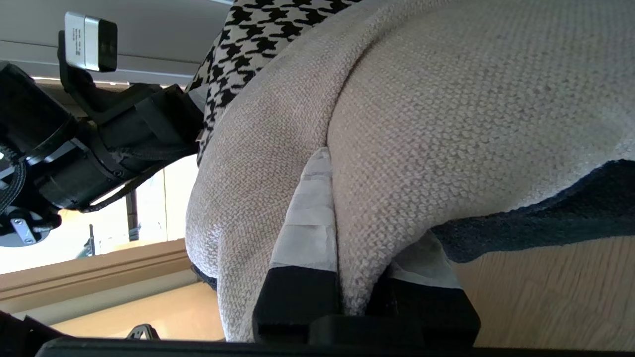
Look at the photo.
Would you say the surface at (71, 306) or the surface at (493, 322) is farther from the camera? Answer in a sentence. Of the surface at (71, 306) and the surface at (493, 322), the one sitting further away is the surface at (71, 306).
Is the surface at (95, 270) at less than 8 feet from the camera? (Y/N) Y
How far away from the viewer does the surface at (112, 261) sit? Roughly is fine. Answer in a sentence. In this image, the depth of the surface at (112, 261) is roughly 5 feet.
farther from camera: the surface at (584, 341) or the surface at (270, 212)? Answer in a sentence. Of the surface at (584, 341) and the surface at (270, 212), the one sitting further away is the surface at (584, 341).
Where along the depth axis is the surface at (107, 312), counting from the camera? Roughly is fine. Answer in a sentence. Measured from the camera, the surface at (107, 312) is 4 feet away.
